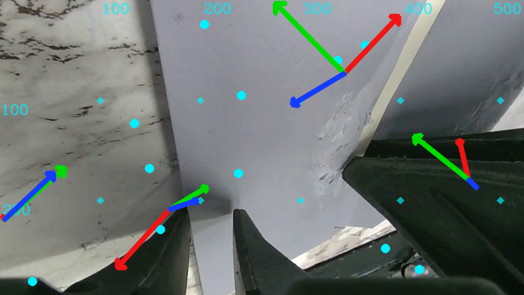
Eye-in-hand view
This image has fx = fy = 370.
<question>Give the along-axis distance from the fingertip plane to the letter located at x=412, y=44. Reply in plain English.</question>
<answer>The letter located at x=412, y=44 is 4.2 centimeters ahead.</answer>
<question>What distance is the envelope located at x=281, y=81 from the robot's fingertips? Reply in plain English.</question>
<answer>My estimate: 6.2 centimeters.</answer>
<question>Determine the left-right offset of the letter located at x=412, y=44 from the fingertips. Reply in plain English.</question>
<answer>My estimate is 7.6 centimeters to the right.</answer>
